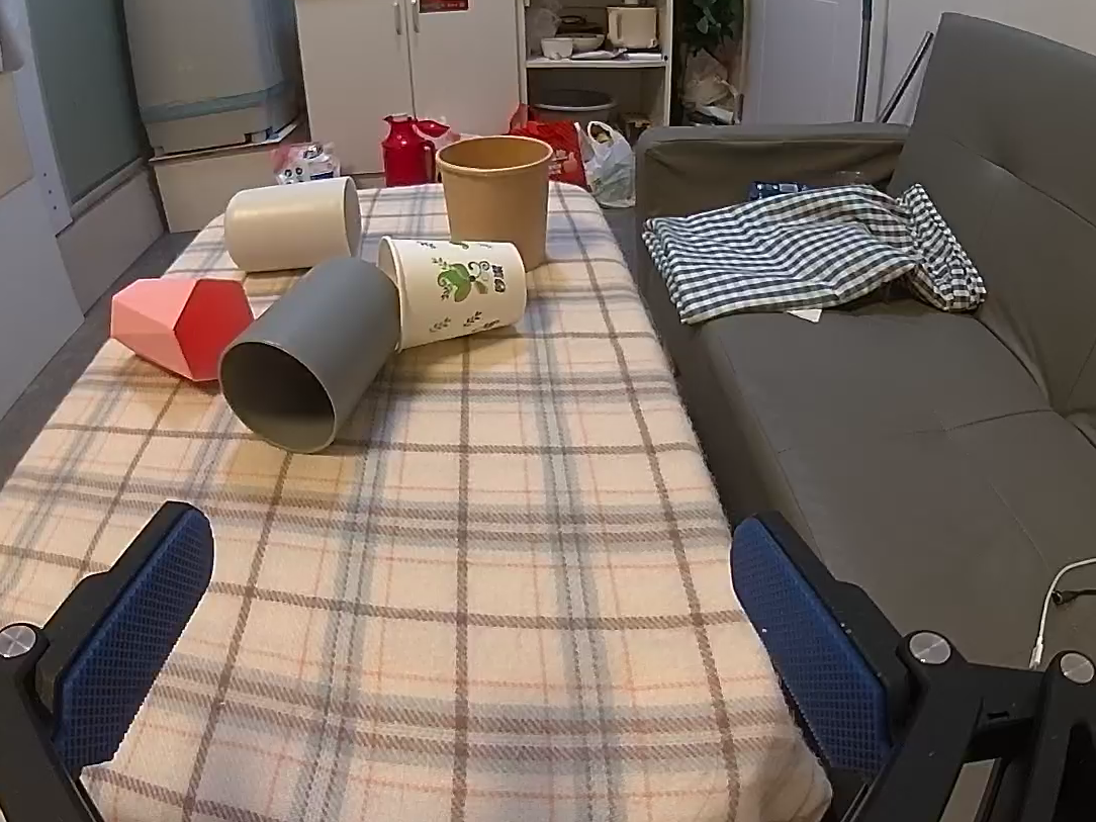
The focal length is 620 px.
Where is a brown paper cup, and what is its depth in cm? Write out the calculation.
Position in the image: (492, 196)
Edges: (445, 198), (547, 204)
Span in the image = √((547 − 445)² + (204 − 198)²) = 102 px
Physical span ≈ 7.4 cm
Depth = focal length × physical span / span in the image = 620 × 7.4 / 102 = 45.0 cm
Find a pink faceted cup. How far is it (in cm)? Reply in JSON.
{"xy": [183, 324], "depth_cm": 33.3}
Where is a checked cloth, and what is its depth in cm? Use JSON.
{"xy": [808, 247], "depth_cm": 82.8}
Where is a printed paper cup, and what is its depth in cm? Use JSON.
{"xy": [460, 279], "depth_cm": 36.2}
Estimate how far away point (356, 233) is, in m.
0.499
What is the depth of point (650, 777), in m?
0.164
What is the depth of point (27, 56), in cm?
118.9
